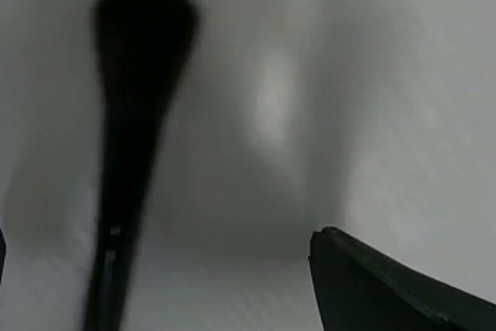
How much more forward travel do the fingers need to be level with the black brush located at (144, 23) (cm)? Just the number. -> 3.4
